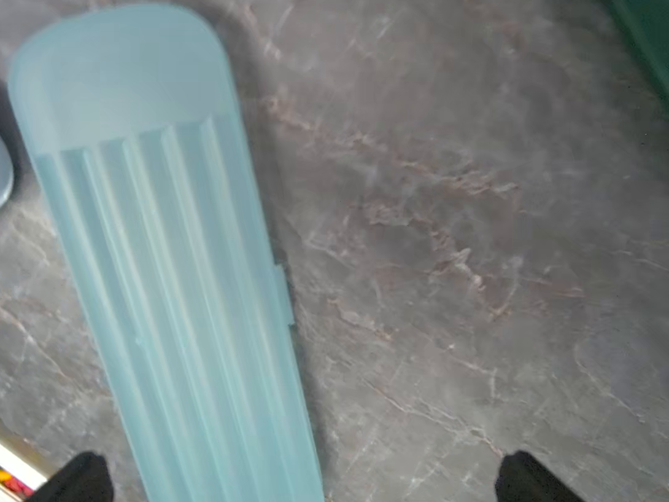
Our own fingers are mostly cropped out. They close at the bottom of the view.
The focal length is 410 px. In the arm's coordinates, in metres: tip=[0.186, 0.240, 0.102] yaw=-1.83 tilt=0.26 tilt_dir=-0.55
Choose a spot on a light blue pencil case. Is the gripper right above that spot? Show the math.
Light blue pencil case: pixel (122, 88)
Going straight down, the gripper lands at: (285, 334)
Offset right in the picture ≈ -0.057 m
Offset up in the picture ≈ 0.088 m
Picture right, in the arm's axes = (cos(yaw), sin(yaw)) = (cos(-1.83), sin(-1.83)) = (-0.256, -0.967)
Picture up, in the arm's axes = (-sin(yaw), cos(yaw)) = (0.967, -0.256)
Move = offset right * picture right + offset up * picture up = -0.057 * (-0.256, -0.967) + 0.088 * (0.967, -0.256) = (0.100, 0.033) m
New position = tip + move = (0.186, 0.240) + (0.100, 0.033) = (0.286, 0.273) m
Distance to move = sqrt(0.100^2 + 0.033^2) = 0.105 m
Lined up (within 0.02 m)? 0.105 >= 0.02, so no
